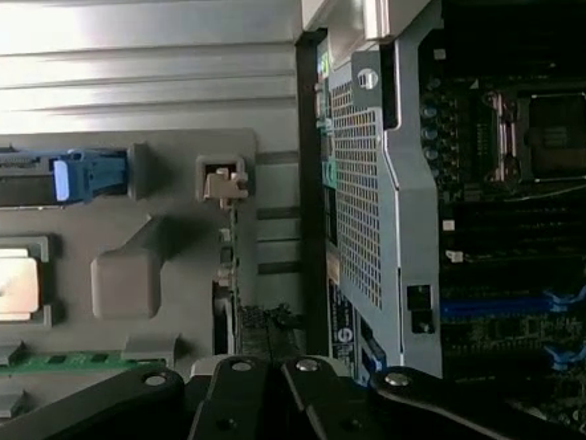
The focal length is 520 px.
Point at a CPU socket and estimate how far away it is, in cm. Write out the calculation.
Pixel: (556, 138)
Endpoints: (551, 85), (554, 182)
Apparent size = √((554 - 551)² + (182 - 85)²) = 97 px
Physical size ≈ 6.7 cm
Distance = focal length × physical size / apparent size = 520 × 6.7 / 97 = 35.9 cm
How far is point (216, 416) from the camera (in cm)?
8.7
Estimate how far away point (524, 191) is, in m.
0.361
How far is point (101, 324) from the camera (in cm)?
37.1
